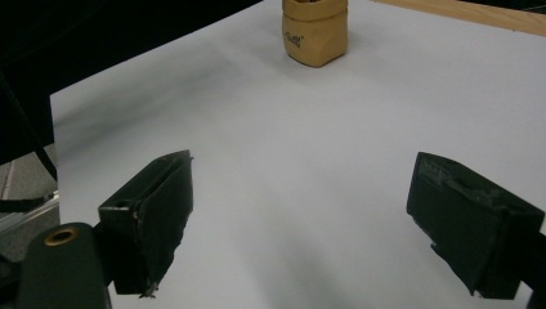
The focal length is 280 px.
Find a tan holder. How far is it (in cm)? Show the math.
Position in the image: (316, 35)
Opposite edges: (283, 33), (347, 33)
Size in the image = 347 - 283 = 64 px
Physical size ≈ 7.4 cm
Distance from the camera = focal length * physical size / size in the image = 280 * 7.4 / 64 = 32.4 cm
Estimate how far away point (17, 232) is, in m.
1.160
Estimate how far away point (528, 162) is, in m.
0.200
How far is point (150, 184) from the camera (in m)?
0.075
